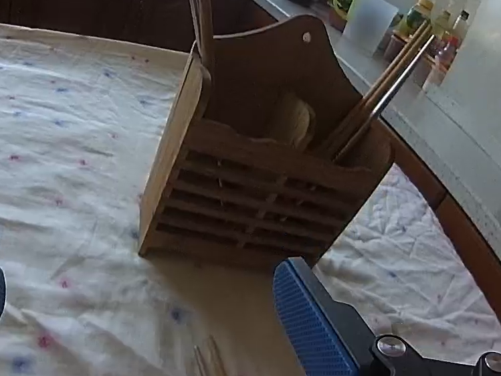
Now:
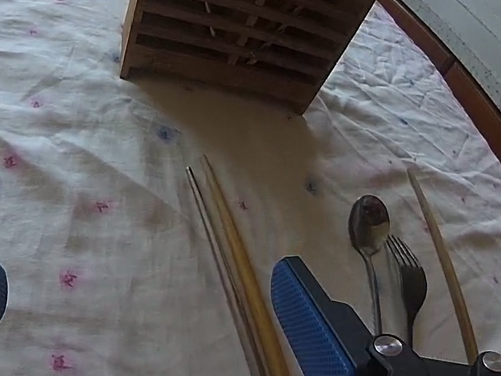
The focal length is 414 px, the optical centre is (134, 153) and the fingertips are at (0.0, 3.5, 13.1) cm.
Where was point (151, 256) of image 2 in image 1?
out of view
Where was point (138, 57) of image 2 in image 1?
[157, 240]
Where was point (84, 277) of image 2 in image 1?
out of view
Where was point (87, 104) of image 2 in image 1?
[109, 285]
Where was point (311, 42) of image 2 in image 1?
[312, 228]
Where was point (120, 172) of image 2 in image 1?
[138, 354]
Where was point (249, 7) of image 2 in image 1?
[260, 203]
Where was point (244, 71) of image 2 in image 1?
[250, 252]
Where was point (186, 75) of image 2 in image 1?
[198, 255]
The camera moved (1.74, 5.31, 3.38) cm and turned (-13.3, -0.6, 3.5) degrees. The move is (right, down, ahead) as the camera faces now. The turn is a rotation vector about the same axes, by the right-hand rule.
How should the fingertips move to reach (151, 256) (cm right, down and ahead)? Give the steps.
In image 1: out of view, so can't triangulate
Depth by eye ~ 18.5 cm
Right of the camera = (x - centre x) * depth / focal length = (151 - 134) * 18.5 / 414 = 0.8 cm
Down from the camera = (y - centre y) * depth / focal length = (256 - 153) * 18.5 / 414 = 4.6 cm
From the fingertips = (right, down, depth) - fingertips = (0.8, 4.6, 18.5) - (0.0, 3.5, 13.1) = (0.8, 1.1, 5.4) cm
Between the fingers? no
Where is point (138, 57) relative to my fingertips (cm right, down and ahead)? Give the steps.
In image 1: (157, 240)
Lens distortion: small
Corrected for the turn = (157, 240) rotated by (13.3, 0.6, -3.5) degrees = (163, 141)
Disparity in y = 141 - 57 = 84 px
Pixels from centre = 141 - 153 = -12 px
Depth = (focal length * move down - pixels from centre * move ahead) / disparity = (414 * 5.31 - (-12) * 3.38) / 84 = (2198.34 - (-40.56)) / 84 = 2238.9 / 84 = 26.7 cm
Right of the camera = (x - centre x) * depth / focal length = (138 - 134) * 26.7 / 414 = 0.3 cm
Down from the camera = (y - centre y) * depth / focal length = (57 - 153) * 26.7 / 414 = -6.2 cm
From the fingertips = (right, down, depth) - fingertips = (0.3, -6.2, 26.7) - (0.0, 3.5, 13.1) = (0.3, -9.7, 13.6) cm
Between the fingers? no
